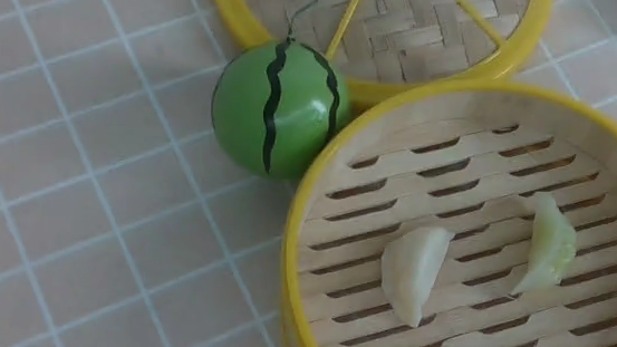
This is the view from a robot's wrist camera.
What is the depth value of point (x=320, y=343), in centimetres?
52.1 cm or so.

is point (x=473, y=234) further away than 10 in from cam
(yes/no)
yes

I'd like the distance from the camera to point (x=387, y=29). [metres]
About 0.612 m.

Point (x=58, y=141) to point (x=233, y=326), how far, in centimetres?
Somewhere around 15.1 cm.

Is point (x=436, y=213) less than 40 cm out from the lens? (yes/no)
no

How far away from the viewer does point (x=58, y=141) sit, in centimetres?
It's about 59.8 cm away.

